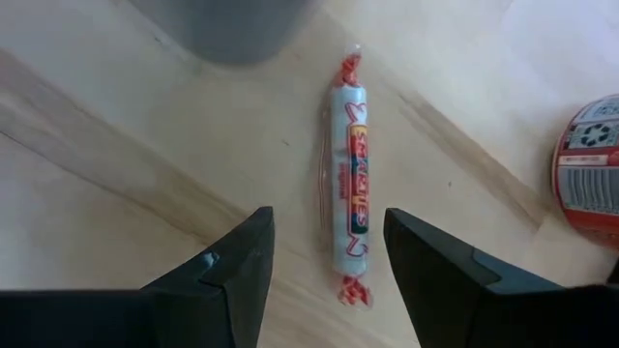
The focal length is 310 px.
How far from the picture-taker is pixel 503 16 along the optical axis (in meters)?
0.130

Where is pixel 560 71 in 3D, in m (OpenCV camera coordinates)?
(0.112, -0.045, 0.137)

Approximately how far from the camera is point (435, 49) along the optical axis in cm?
12.3

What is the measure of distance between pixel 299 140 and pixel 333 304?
0.202 ft

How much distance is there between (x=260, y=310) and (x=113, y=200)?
0.058 meters

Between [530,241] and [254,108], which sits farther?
[530,241]

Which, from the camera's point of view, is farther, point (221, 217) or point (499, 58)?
point (499, 58)

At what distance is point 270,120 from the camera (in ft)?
0.359

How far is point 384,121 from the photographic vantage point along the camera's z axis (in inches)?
4.66

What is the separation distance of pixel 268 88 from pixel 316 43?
24 millimetres

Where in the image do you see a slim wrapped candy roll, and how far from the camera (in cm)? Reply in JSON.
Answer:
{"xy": [348, 174], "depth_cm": 10.8}

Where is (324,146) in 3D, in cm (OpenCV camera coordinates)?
(0.6, -0.9, 11.4)

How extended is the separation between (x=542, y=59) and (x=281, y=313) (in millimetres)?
151

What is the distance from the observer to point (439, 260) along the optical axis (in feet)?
0.242

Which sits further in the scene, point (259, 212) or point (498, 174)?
point (498, 174)

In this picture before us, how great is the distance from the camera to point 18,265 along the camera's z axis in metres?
0.093

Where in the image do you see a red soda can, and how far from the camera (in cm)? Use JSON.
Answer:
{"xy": [590, 174], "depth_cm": 11.8}

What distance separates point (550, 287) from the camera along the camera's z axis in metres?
0.061

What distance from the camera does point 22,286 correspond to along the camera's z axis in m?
0.093
